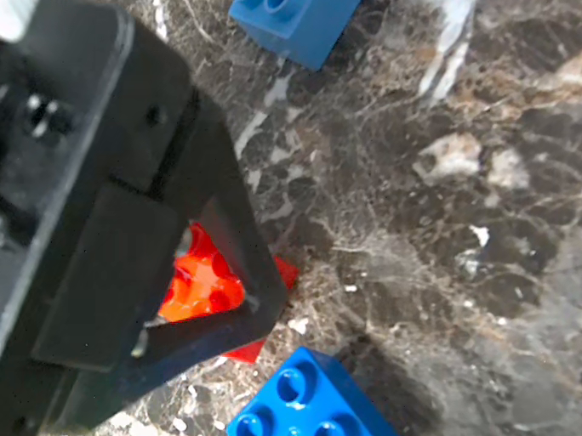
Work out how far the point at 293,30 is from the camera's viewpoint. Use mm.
184 millimeters

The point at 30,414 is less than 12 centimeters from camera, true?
yes

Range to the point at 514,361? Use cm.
14.1 centimeters

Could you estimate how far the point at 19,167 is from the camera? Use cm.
7.8 centimeters

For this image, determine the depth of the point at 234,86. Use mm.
218 millimeters

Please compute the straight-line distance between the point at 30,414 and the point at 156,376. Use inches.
1.9 inches

